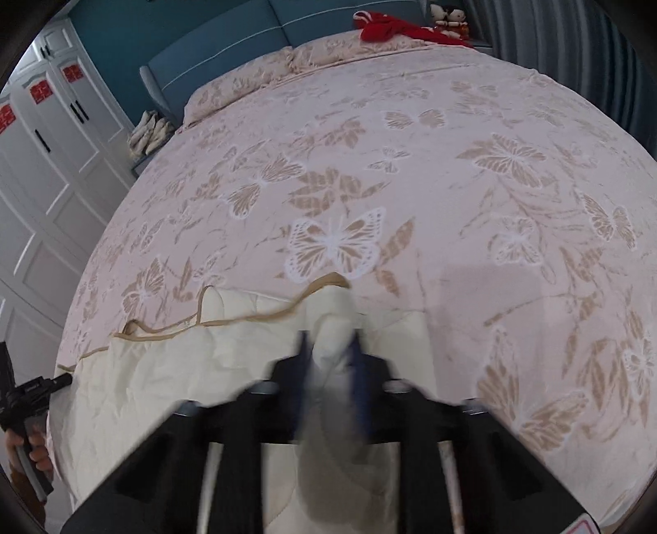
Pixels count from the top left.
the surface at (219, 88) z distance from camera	97.0 cm.
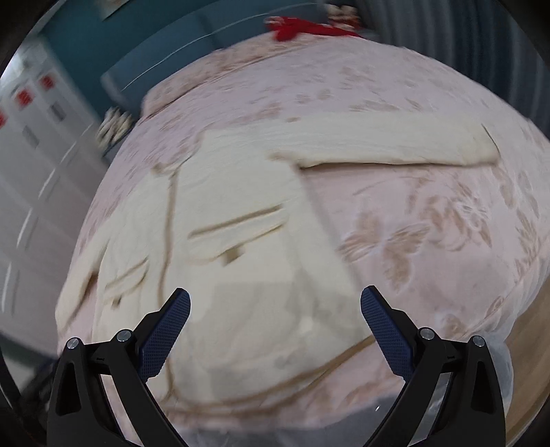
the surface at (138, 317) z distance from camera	27.7 cm.
